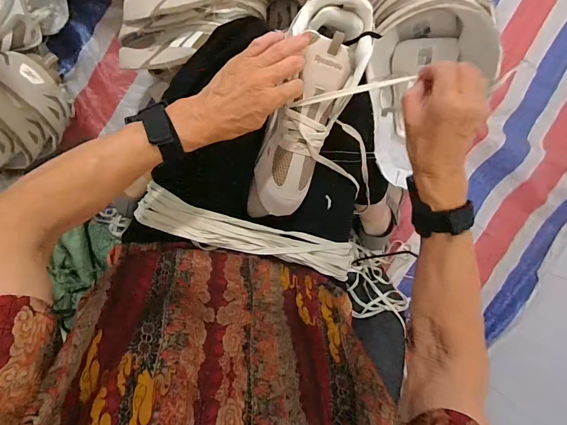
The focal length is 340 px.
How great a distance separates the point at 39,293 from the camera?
0.235m

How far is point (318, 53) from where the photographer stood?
15.22 inches

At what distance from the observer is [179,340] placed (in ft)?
0.837

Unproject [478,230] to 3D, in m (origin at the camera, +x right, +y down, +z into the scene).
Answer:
(0.457, 0.043, 0.868)

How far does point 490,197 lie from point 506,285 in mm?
219

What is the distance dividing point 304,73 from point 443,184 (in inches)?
7.43

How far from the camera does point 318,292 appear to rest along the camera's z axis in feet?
1.325

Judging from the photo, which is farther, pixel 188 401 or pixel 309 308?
pixel 309 308

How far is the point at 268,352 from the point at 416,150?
243 mm

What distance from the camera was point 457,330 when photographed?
0.357 m

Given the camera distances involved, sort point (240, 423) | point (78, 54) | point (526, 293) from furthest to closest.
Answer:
1. point (526, 293)
2. point (78, 54)
3. point (240, 423)

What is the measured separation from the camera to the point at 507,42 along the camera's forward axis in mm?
851

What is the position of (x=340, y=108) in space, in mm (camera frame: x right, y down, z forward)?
(67, -126, 427)

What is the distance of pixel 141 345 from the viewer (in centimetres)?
23.9

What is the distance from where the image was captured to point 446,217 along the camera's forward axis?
1.170ft

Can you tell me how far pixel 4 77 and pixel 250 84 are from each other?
1.425 ft

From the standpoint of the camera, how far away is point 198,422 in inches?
8.41

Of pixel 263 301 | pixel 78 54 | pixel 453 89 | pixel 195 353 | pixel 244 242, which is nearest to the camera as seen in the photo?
pixel 195 353

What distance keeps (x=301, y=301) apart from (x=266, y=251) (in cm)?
8.6

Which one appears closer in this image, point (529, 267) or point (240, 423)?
point (240, 423)

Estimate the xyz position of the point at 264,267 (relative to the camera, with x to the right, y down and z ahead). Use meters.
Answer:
(-0.025, 0.068, 0.421)

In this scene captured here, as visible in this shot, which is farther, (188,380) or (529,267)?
(529,267)

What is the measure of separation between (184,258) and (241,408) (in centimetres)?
20.0
